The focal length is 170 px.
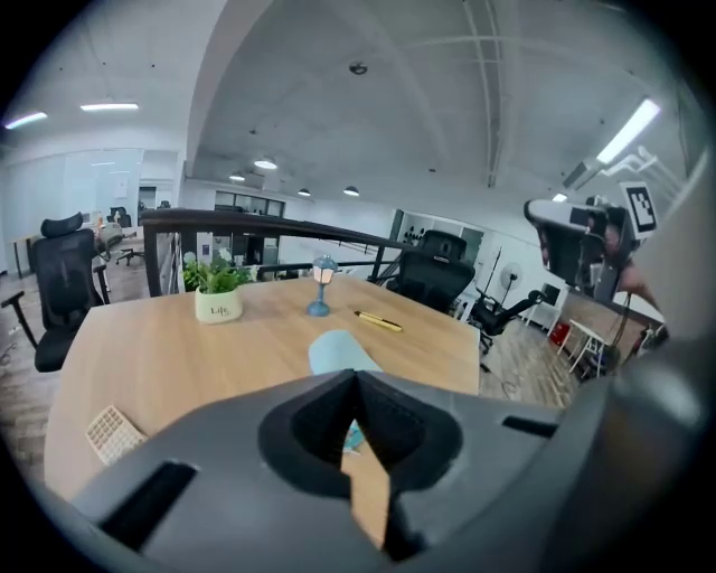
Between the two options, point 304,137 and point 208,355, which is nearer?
point 208,355

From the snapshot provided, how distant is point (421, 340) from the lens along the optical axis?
492 millimetres

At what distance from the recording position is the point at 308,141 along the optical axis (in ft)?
11.646

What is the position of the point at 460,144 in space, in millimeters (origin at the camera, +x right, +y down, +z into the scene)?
(2296, -3143, 2721)

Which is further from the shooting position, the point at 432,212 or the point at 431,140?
the point at 432,212

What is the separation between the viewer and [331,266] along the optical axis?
469 mm

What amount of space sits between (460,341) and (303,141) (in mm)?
5333

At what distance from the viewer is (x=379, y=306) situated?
685mm

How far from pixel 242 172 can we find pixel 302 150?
92.27 inches

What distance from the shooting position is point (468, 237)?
15.938ft

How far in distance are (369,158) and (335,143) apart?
3.706 ft

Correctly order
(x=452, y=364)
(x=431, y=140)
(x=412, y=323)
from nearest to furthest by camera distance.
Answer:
(x=452, y=364), (x=412, y=323), (x=431, y=140)

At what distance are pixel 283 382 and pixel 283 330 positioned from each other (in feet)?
0.526

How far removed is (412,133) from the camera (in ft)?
9.294

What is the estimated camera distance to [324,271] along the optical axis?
46.4 cm

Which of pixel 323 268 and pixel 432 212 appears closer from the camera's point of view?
pixel 323 268

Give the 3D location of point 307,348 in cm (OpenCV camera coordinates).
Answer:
(-11.3, 14.1, 36.2)

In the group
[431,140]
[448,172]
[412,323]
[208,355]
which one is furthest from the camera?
[448,172]

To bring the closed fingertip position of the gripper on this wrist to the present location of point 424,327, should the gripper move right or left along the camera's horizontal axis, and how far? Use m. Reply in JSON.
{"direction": "right", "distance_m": 0.239}

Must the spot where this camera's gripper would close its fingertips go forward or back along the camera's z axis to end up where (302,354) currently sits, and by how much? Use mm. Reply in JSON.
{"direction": "forward", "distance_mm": 231}

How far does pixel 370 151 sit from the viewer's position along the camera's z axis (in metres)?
3.873

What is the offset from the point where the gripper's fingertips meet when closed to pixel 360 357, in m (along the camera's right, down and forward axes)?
(0.000, 0.089, 0.213)

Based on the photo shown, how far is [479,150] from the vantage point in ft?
8.673

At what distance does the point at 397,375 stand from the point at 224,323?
1.420ft

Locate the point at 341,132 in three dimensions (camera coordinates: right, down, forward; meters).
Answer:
(-0.350, -3.628, 3.142)

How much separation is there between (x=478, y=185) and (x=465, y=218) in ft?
3.614

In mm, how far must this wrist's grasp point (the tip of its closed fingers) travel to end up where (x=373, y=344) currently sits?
339
